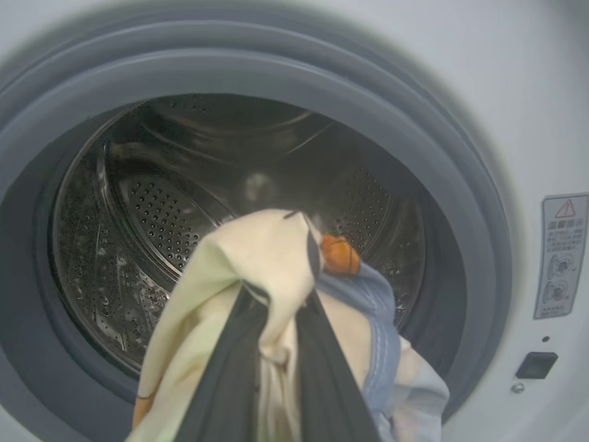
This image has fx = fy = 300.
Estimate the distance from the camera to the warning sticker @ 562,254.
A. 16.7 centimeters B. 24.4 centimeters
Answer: A.
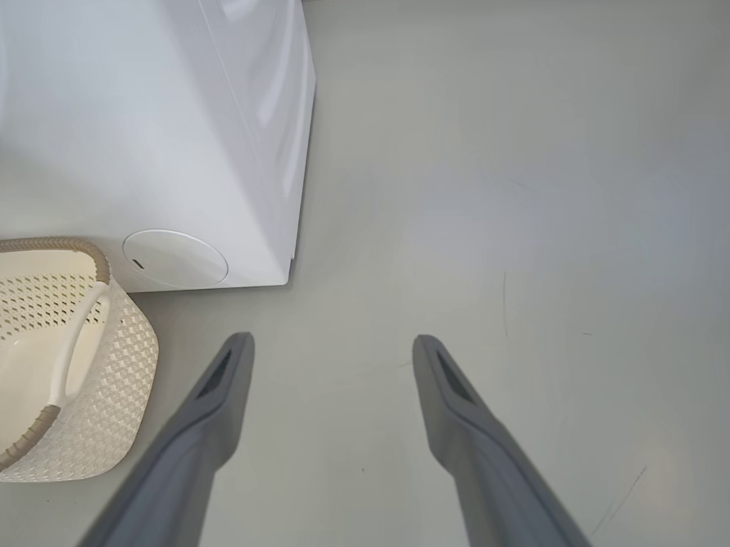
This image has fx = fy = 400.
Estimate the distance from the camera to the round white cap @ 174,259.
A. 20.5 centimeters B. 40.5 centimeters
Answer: B.
